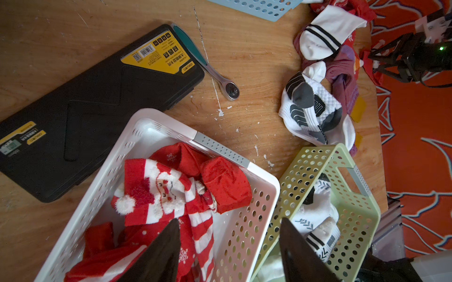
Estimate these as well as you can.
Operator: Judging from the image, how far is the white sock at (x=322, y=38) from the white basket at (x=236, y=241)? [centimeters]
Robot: 40.1
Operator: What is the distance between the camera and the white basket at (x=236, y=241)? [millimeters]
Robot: 248
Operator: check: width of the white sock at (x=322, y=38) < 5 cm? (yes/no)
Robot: no
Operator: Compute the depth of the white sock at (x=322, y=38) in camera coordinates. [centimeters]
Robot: 33.0
